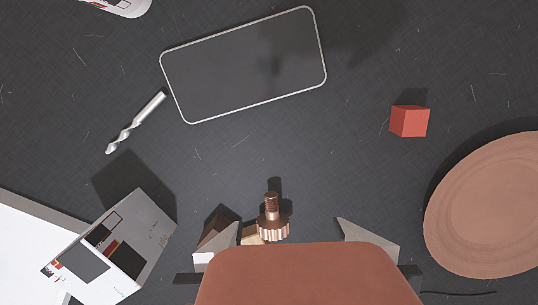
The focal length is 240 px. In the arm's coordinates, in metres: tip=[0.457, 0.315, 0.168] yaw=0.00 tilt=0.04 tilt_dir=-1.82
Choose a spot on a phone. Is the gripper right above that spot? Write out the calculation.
Phone: pixel (245, 65)
Spot straight below the gripper: (278, 150)
Error right in the image ~ -0.029 m
Error up in the image ~ 0.089 m
Image right, in the arm's axes = (cos(yaw), sin(yaw)) = (cos(0.00), sin(0.00)) = (1.000, 0.000)
Image up, in the arm's axes = (-sin(yaw), cos(yaw)) = (0.000, 1.000)
Move = error right * image right + error up * image up = -0.029 * (1.000, 0.000) + 0.089 * (0.000, 1.000) = (-0.029, 0.089) m
Goal = tip + move = (0.457, 0.315) + (-0.029, 0.089) = (0.428, 0.404) m
Length of the move = sqrt((-0.029)**2 + 0.089**2) = 0.094 m
Lined up (within 0.02 m)? 0.094 >= 0.02, so no
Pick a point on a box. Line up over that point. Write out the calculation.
Box: pixel (113, 252)
Spot straight below the gripper: (278, 150)
Error right in the image ~ -0.148 m
Error up in the image ~ -0.061 m
Image right, in the arm's axes = (cos(yaw), sin(yaw)) = (cos(0.00), sin(0.00)) = (1.000, 0.000)
Image up, in the arm's axes = (-sin(yaw), cos(yaw)) = (0.000, 1.000)
Move = error right * image right + error up * image up = -0.148 * (1.000, 0.000) + (-0.061) * (0.000, 1.000) = (-0.148, -0.061) m
Goal = tip + move = (0.457, 0.315) + (-0.148, -0.061) = (0.309, 0.254) m
Length of the move = sqrt((-0.148)**2 + (-0.061)**2) = 0.160 m
Lined up to begin with (within 0.02 m)? 0.160 >= 0.02, so no
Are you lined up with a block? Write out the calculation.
Block: pixel (409, 121)
Spot straight below the gripper: (278, 150)
Error right in the image ~ 0.125 m
Error up in the image ~ 0.034 m
Image right, in the arm's axes = (cos(yaw), sin(yaw)) = (cos(0.00), sin(0.00)) = (1.000, 0.000)
Image up, in the arm's axes = (-sin(yaw), cos(yaw)) = (0.000, 1.000)
Move = error right * image right + error up * image up = 0.125 * (1.000, 0.000) + 0.034 * (0.000, 1.000) = (0.125, 0.034) m
Goal = tip + move = (0.457, 0.315) + (0.125, 0.034) = (0.582, 0.349) m
Length of the move = sqrt(0.125**2 + 0.034**2) = 0.130 m
Lined up (within 0.02 m)? 0.130 >= 0.02, so no
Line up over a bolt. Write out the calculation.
Bolt: pixel (272, 220)
Spot straight below the gripper: (278, 150)
Error right in the image ~ -0.009 m
Error up in the image ~ -0.072 m
Image right, in the arm's axes = (cos(yaw), sin(yaw)) = (cos(0.00), sin(0.00)) = (1.000, 0.000)
Image up, in the arm's axes = (-sin(yaw), cos(yaw)) = (0.000, 1.000)
Move = error right * image right + error up * image up = -0.009 * (1.000, 0.000) + (-0.072) * (0.000, 1.000) = (-0.009, -0.072) m
Goal = tip + move = (0.457, 0.315) + (-0.009, -0.072) = (0.448, 0.243) m
Length of the move = sqrt((-0.009)**2 + (-0.072)**2) = 0.073 m
Lined up to begin with (within 0.02 m)? 0.073 >= 0.02, so no
